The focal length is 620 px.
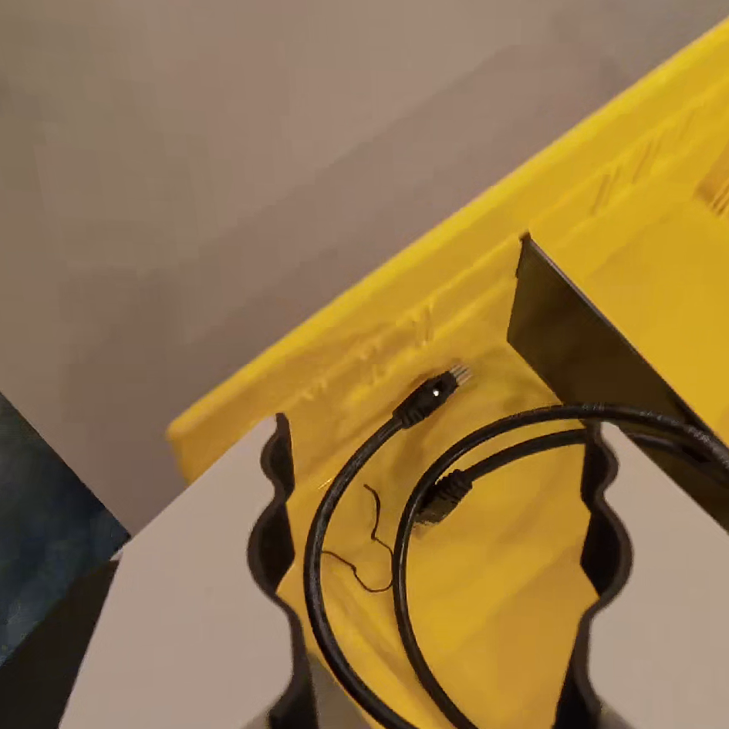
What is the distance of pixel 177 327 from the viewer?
313mm

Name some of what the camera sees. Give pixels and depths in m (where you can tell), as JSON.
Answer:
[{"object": "black cord", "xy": [314, 585]}, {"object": "black divider", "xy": [619, 375], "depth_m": 0.225}]

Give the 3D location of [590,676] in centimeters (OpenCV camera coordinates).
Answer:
(2.7, 3.7, 6.5)

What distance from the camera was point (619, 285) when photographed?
0.30m

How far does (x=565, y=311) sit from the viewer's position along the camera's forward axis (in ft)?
0.76

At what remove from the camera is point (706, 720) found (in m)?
0.06

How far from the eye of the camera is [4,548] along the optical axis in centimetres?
35.0

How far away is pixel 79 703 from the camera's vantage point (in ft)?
0.22

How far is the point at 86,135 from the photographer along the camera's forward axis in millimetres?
358

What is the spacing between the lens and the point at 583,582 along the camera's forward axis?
24.7cm

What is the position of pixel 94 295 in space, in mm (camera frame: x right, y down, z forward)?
(-124, -26, 322)
